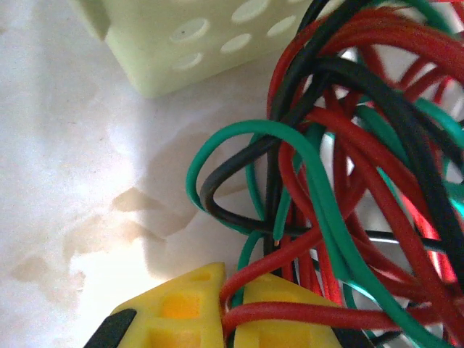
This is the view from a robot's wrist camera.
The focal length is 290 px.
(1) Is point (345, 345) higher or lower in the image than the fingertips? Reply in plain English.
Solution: In the image, point (345, 345) appears lower than the fingertips.
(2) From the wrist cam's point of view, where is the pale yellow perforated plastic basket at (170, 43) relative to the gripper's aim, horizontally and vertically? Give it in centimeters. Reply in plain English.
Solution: Aiming the tool tip at the pale yellow perforated plastic basket without moving forward requires 1.4 cm left and 7.1 cm up.
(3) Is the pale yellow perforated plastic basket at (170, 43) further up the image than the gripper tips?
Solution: Yes.
